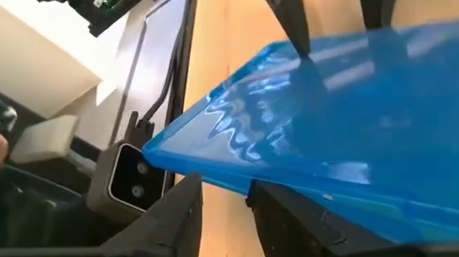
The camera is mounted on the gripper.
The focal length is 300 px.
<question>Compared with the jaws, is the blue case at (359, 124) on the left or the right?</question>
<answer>Right.</answer>
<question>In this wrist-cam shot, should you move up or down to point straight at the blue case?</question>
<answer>Up.</answer>
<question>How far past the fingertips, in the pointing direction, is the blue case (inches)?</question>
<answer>0.3 in.</answer>
